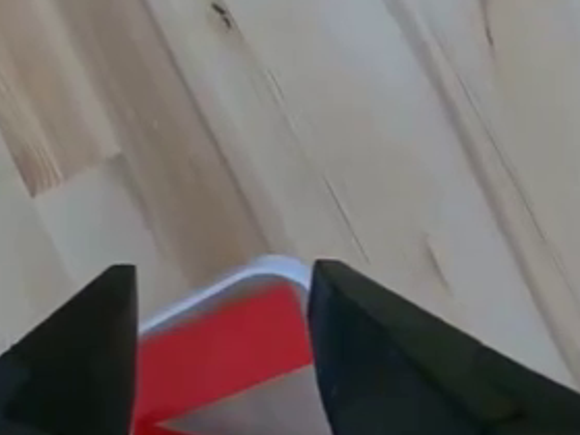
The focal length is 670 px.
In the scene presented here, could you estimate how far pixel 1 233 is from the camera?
26.6 centimetres

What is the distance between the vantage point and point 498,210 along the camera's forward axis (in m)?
0.257

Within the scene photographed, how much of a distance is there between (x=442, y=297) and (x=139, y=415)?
0.394 feet

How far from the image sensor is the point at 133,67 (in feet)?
0.833

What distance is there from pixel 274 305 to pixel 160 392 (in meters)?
0.054

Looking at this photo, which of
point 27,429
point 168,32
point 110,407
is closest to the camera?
point 27,429

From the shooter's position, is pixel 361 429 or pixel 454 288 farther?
pixel 454 288

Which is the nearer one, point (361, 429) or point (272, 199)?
point (361, 429)

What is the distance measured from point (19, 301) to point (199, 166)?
0.317 feet

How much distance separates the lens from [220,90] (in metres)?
0.254

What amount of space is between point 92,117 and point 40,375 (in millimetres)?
207

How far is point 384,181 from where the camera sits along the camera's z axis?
0.257 meters

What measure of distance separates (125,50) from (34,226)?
8.2 cm

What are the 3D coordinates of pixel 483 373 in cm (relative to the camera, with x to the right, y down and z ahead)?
(1.9, 1.6, 7.3)

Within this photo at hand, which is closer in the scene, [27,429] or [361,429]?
[27,429]

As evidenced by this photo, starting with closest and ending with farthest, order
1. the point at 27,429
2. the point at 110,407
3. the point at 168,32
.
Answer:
the point at 27,429 < the point at 110,407 < the point at 168,32

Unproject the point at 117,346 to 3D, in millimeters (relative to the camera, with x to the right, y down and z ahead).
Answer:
(-22, 16, 82)

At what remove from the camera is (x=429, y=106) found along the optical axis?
0.252 metres

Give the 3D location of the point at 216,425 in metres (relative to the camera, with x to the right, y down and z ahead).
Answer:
(-0.030, 0.082, 0.269)

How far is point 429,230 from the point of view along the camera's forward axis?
259 mm

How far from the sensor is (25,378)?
0.212 feet

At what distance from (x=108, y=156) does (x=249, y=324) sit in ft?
0.279

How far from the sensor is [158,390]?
250 millimetres
